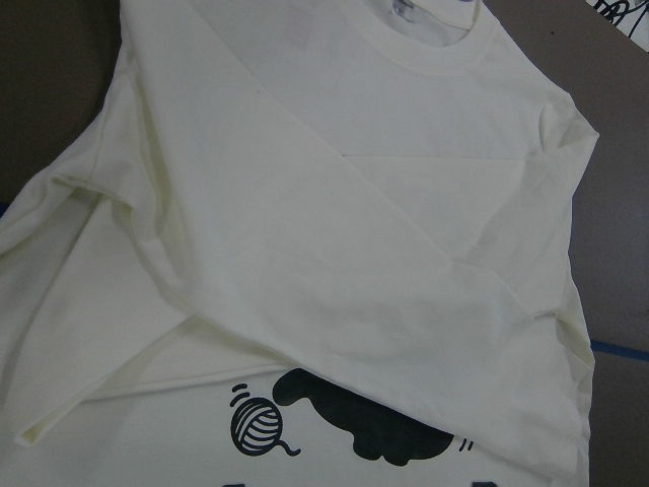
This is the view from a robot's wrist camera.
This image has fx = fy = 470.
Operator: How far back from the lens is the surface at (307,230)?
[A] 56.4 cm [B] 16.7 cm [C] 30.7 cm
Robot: [C]
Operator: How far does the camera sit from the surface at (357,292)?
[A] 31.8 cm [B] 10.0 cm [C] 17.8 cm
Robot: [A]
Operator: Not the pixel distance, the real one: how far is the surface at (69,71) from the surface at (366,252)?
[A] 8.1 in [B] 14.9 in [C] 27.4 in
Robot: [A]
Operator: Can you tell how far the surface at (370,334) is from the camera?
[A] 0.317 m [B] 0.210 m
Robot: [A]
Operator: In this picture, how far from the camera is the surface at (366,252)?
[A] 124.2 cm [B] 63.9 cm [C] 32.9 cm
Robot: [C]
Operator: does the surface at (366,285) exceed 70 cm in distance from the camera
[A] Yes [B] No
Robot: [B]
